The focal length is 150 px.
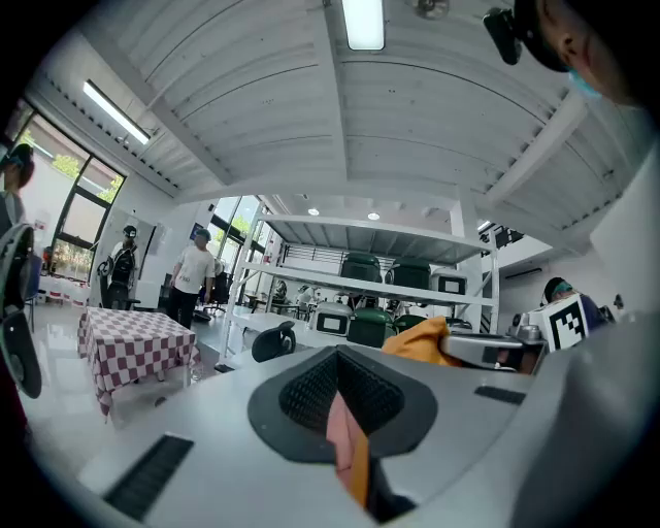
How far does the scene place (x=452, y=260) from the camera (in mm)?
1276

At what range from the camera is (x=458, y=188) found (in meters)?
1.44

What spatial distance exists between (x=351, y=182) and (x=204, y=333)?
312.0cm

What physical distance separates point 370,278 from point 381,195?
3.863ft

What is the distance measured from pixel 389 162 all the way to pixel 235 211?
489.9 cm

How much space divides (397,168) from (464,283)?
1408 millimetres

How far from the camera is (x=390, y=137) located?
47.84 inches

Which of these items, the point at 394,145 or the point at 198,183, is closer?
the point at 394,145

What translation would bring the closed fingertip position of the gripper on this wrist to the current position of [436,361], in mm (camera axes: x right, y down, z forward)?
(123, 68, 45)

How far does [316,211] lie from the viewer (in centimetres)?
611.0

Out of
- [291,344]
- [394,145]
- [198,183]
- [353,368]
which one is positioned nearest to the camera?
[353,368]

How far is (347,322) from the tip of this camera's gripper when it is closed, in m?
1.09

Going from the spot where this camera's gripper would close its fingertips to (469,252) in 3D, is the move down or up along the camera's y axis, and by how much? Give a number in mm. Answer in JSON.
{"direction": "up", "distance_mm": 158}

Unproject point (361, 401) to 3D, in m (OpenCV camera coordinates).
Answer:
(0.017, 0.082, 0.074)

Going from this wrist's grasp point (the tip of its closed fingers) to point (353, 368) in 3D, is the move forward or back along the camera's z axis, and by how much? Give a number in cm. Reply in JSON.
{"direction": "back", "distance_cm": 2.1}

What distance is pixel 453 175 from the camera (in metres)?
1.39

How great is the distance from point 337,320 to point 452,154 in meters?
1.95

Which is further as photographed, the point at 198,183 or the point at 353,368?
the point at 198,183

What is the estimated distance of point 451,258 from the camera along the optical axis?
1.24m

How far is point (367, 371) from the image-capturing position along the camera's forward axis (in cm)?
7.8

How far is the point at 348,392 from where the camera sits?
0.09 m

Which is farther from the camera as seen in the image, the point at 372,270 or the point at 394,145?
the point at 394,145

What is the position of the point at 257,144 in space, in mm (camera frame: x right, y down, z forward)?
(-908, -1458, 1499)

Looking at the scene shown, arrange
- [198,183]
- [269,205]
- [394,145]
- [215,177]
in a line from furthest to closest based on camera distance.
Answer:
[269,205] > [198,183] > [215,177] > [394,145]

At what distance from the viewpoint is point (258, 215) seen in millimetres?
1199

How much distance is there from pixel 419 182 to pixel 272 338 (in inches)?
81.78

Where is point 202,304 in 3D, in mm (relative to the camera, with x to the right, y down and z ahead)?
(-3447, 1059, 3369)
